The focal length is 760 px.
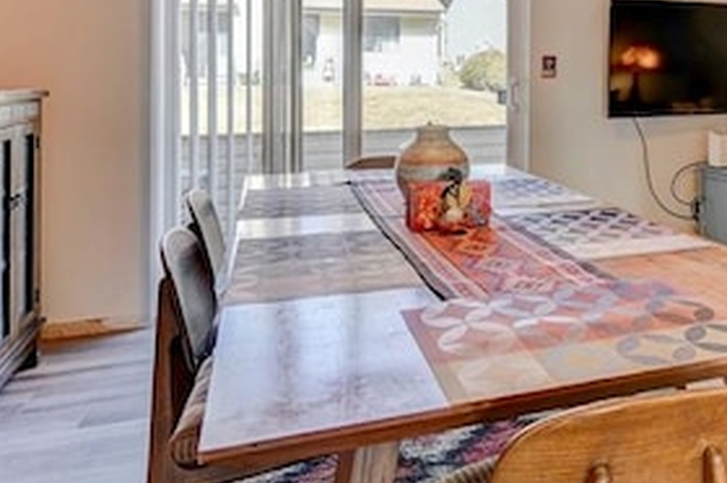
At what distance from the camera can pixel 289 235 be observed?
74.8 inches

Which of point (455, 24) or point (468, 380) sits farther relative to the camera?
point (455, 24)

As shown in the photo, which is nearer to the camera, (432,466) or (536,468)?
(536,468)

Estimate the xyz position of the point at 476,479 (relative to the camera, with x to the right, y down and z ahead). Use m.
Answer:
(0.19, 0.37, 1.23)

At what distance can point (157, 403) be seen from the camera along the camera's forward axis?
155 cm

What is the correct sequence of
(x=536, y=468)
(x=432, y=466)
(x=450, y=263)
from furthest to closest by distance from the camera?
(x=432, y=466)
(x=450, y=263)
(x=536, y=468)

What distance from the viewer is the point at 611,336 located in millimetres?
1097

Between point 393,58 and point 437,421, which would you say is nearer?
point 437,421

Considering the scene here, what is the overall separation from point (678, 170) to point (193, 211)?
10.4 feet

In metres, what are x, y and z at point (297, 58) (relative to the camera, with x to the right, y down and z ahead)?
(-0.29, -0.86, 3.59)

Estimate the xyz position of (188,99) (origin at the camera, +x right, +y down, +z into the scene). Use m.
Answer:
(-0.75, -0.64, 3.55)

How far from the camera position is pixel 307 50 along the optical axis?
367 cm

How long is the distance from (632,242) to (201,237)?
102 cm

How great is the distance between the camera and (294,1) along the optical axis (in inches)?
139

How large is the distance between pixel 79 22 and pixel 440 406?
3.09m

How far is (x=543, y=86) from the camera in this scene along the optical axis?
12.9 ft

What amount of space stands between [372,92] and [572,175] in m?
1.19

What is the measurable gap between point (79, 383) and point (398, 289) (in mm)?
2105

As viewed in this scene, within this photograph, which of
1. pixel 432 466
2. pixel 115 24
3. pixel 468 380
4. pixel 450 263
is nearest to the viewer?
pixel 468 380

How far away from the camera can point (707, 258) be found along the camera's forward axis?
1481 millimetres

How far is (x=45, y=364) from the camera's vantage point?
133 inches

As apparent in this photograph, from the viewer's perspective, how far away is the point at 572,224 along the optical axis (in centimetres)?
184

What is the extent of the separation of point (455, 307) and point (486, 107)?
9.23ft
